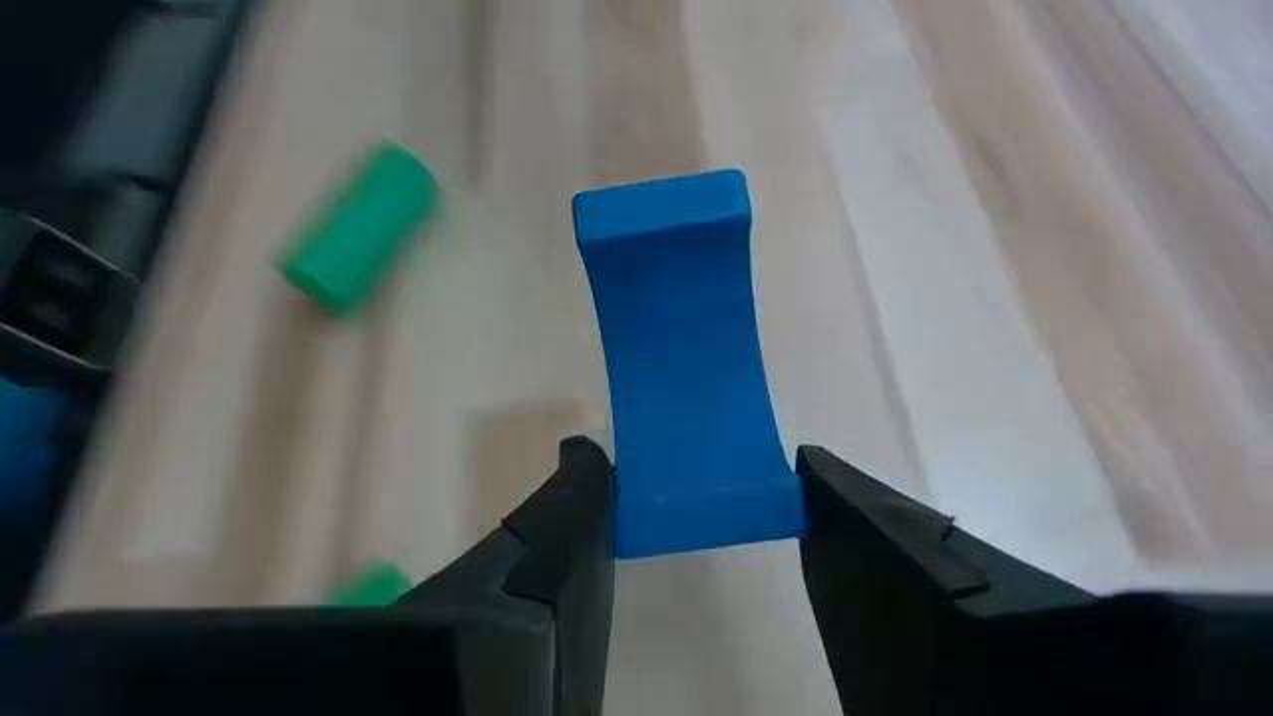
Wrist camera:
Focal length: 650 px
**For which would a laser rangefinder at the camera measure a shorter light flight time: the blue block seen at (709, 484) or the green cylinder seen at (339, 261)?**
the blue block

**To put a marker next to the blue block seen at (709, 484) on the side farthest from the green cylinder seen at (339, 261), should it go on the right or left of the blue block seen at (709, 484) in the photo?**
right

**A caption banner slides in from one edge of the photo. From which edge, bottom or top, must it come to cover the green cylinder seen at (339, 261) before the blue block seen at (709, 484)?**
top

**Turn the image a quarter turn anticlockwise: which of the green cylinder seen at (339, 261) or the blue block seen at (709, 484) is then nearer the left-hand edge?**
the green cylinder

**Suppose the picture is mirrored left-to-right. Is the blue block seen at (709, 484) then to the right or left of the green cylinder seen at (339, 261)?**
left

